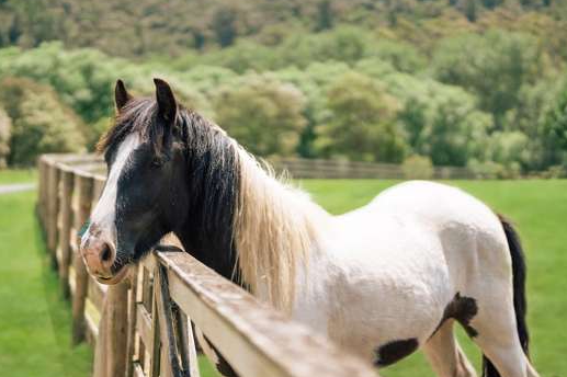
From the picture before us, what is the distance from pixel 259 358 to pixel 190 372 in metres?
1.32

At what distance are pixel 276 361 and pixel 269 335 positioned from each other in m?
0.15

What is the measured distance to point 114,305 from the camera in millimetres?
3978

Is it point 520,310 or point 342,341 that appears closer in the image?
point 342,341

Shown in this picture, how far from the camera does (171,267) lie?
2.44 meters

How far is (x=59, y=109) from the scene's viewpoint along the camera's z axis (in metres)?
47.5

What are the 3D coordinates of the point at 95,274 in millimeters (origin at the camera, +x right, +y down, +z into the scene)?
(-673, 309, 2924)

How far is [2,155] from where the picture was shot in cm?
4222

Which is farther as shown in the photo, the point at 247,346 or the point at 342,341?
the point at 342,341

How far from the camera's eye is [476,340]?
14.2ft

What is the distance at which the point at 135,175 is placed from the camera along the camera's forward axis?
299cm

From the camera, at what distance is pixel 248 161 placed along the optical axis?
3250 mm

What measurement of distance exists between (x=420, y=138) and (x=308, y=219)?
2640 inches

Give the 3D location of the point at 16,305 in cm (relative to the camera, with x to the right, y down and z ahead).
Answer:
(-302, 132, 925)

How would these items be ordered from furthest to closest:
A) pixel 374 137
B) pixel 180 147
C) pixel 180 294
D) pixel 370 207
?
pixel 374 137 > pixel 370 207 > pixel 180 147 > pixel 180 294

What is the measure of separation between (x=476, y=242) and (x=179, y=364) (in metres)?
2.27

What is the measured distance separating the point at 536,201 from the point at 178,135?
15.0 meters

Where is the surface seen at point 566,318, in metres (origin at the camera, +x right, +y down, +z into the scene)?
(3.22, 1.48, 9.10)

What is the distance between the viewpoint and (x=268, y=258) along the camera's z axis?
3171 millimetres

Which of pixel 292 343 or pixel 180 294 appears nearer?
pixel 292 343

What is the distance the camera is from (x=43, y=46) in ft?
243

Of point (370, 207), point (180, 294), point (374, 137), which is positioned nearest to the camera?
point (180, 294)

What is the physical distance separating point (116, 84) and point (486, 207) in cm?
219
